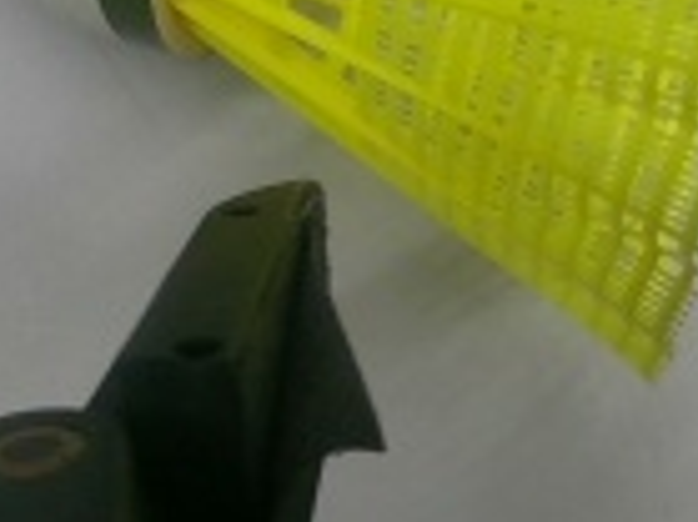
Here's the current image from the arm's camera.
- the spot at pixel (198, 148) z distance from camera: 5.2 inches.
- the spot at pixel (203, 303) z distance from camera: 3.4 inches.
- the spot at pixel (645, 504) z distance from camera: 5.5 inches.
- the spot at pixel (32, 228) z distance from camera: 5.2 inches.
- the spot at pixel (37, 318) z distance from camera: 5.3 inches.
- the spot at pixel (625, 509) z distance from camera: 5.5 inches.
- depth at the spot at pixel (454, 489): 5.5 inches.
